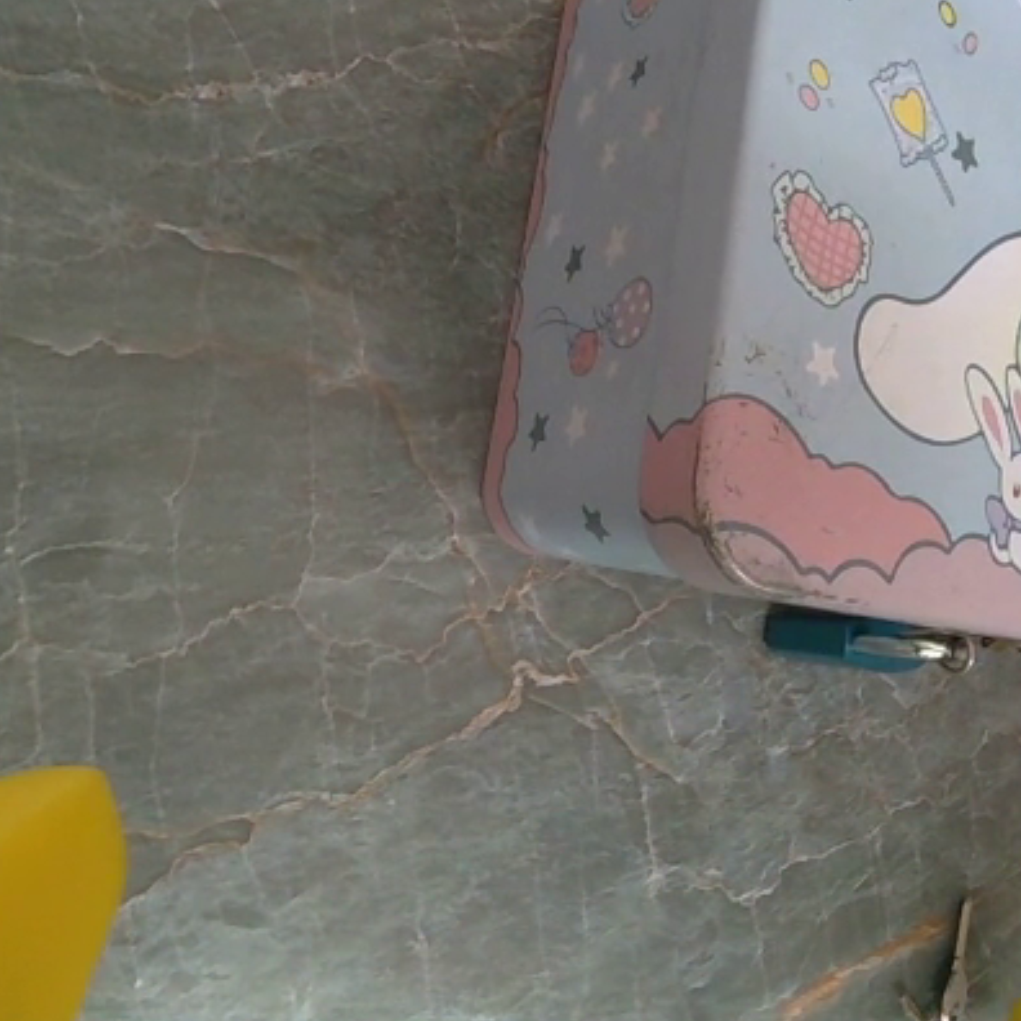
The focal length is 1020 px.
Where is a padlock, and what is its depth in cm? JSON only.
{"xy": [839, 640], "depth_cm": 20.9}
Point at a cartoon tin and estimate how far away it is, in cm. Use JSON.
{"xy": [1009, 210], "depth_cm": 16.3}
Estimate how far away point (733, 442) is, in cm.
13.2
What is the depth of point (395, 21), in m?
0.191
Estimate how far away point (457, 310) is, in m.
0.194
